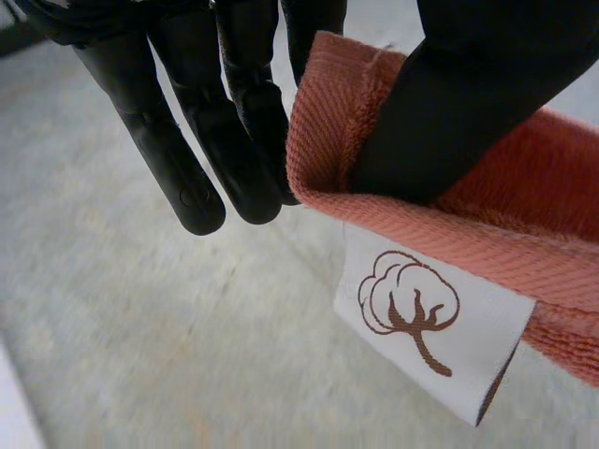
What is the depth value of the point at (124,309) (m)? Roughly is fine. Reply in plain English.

About 0.74 m from the camera.

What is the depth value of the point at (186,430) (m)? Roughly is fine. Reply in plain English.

About 0.63 m from the camera.

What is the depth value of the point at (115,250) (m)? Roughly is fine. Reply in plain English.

About 0.80 m from the camera.

